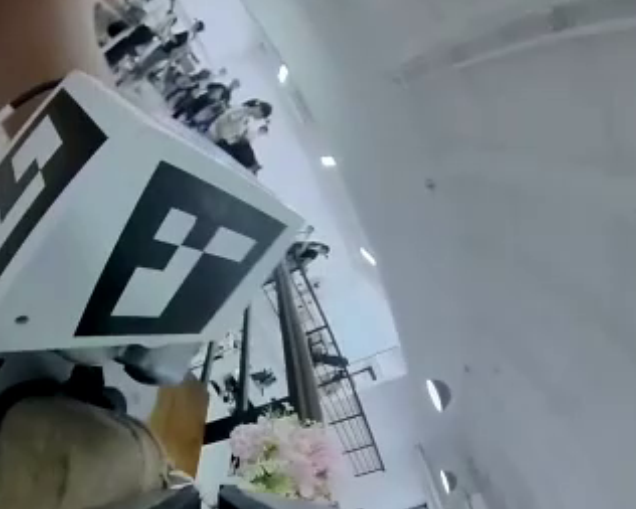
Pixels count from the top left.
- For this image, determine the depth of the spot at column 170, row 377. Answer in centimeters. Digits only.
= 10.7
- Work out how far the spot at column 27, row 137 is from the camera's viewpoint. Answer in centimeters. Digits only.
= 7.5
- What is the distance between the camera and the spot at column 123, row 276? Answer in centimeters. Digits only.
= 7.9
- Depth of the spot at column 413, row 165 minus depth of the spot at column 109, row 151? Answer in centimeters. Digits only.
= 388.4
- Is the spot at column 286, row 443 more distant from the camera than 50 centimetres? (yes/no)
= no
- What's the distance between the spot at column 286, row 443 and the spot at column 27, row 137? Answer in centimeters. Digits only.
= 36.2
